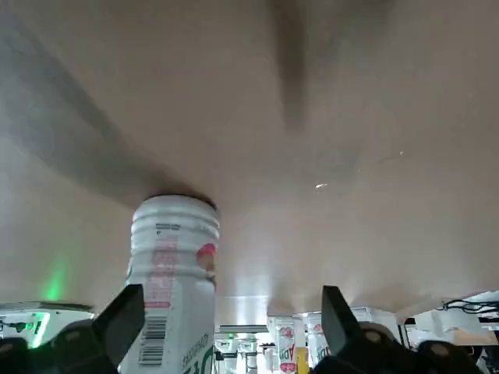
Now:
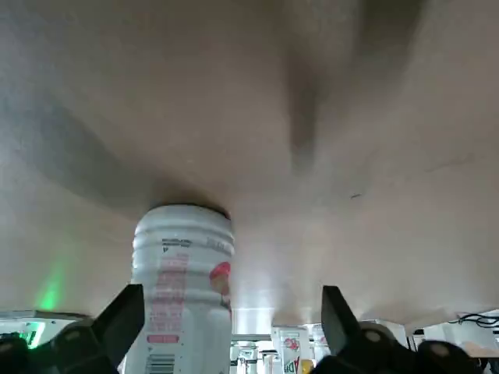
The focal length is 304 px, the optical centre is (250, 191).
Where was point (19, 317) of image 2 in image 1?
[25, 308]
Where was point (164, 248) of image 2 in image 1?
[158, 231]
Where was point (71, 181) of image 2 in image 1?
[77, 175]
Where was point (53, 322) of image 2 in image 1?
[57, 312]
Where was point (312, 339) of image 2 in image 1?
[307, 329]
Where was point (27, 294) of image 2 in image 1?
[33, 284]
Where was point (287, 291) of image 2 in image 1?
[276, 277]
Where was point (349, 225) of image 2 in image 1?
[322, 212]
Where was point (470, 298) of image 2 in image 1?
[450, 283]
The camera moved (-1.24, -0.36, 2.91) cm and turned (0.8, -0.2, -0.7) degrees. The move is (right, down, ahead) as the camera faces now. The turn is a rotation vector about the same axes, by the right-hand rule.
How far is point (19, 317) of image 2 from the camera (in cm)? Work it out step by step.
Same point in image 1: (25, 308)
Lens distortion: small
Corrected for the turn = (25, 308) rotated by (-0.8, 0.2, 0.7) degrees = (24, 310)
Shift in y = 310 - 317 = -7 px, too small to triangulate
Estimated depth ≈ 67.4 cm
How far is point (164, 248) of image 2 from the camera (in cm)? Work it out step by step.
Same point in image 1: (158, 231)
Lens distortion: small
Corrected for the turn = (158, 231) rotated by (-0.8, 0.2, 0.7) degrees = (158, 234)
Shift in y = 234 - 248 = -14 px
Pixels from centre = 234 - 191 = 43 px
Depth = (focal length × move down - pixels from centre × move ahead) / shift = (304 × (-0.36) - 43 × 2.91) / (-14) = (-109.44 - 125.13) / (-14) = -234.57 / (-14) = 16.8 cm
